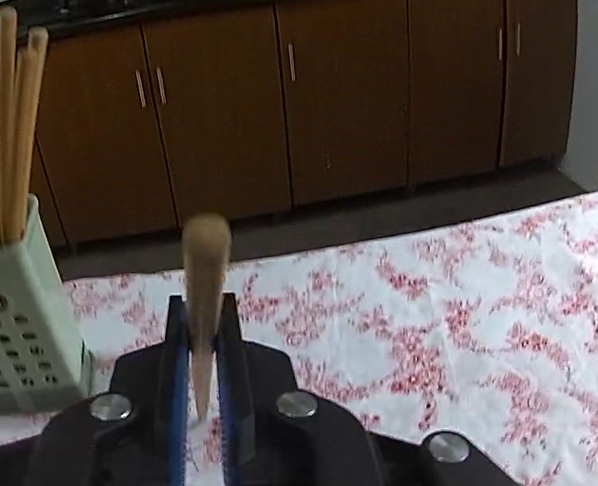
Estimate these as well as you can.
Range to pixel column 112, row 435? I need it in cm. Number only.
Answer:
7.0
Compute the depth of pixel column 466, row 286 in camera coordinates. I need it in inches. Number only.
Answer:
16.1
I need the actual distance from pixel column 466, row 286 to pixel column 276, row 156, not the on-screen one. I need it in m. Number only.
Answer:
1.163
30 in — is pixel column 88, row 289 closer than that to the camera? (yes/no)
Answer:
yes
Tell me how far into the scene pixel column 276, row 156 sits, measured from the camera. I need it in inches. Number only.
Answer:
59.5
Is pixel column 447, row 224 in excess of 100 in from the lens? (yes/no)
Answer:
no
